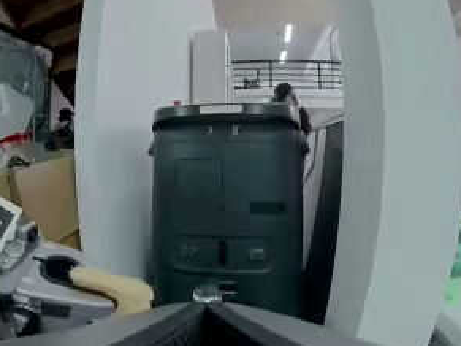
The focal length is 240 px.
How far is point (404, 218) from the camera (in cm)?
39.2
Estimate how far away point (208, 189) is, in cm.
77.6
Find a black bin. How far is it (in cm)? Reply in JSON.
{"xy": [230, 203], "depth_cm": 77.0}
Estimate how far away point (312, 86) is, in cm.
526.0
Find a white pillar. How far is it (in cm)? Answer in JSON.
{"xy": [388, 111], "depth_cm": 37.6}
